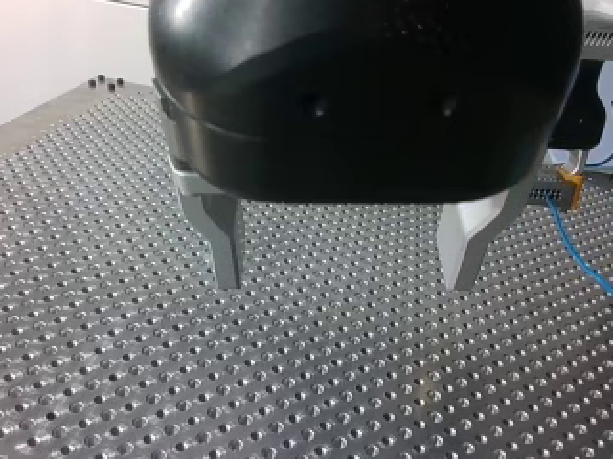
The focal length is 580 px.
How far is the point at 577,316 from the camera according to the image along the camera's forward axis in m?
0.516

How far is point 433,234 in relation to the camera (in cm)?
61.6

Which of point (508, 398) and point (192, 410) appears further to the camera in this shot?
point (508, 398)

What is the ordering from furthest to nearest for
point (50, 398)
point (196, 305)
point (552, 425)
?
1. point (196, 305)
2. point (552, 425)
3. point (50, 398)

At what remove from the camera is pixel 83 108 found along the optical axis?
2.557ft

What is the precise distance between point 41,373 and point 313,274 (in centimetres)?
23.3

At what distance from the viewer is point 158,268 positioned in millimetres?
487

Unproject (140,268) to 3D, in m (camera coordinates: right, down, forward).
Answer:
(-0.138, 0.033, 0.484)

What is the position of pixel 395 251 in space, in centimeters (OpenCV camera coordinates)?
(8.8, 2.2, 57.2)

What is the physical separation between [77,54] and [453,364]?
29.78 inches

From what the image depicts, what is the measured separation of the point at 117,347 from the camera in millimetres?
405

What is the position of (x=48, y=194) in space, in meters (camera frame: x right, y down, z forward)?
(-0.252, -0.035, 0.570)

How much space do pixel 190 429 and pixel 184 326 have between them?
97 millimetres

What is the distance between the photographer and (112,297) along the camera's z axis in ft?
1.479

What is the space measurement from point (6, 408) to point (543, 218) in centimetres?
58.0

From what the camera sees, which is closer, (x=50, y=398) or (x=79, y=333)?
(x=50, y=398)

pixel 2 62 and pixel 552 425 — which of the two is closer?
pixel 552 425

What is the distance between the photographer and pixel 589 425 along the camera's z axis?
40.0 centimetres

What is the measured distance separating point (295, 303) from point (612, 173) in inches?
23.37

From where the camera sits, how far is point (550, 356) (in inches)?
18.09

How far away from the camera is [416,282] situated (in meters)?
0.528

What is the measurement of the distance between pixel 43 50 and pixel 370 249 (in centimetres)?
64.7

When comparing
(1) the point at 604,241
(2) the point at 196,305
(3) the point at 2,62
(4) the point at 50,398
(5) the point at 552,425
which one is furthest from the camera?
(3) the point at 2,62
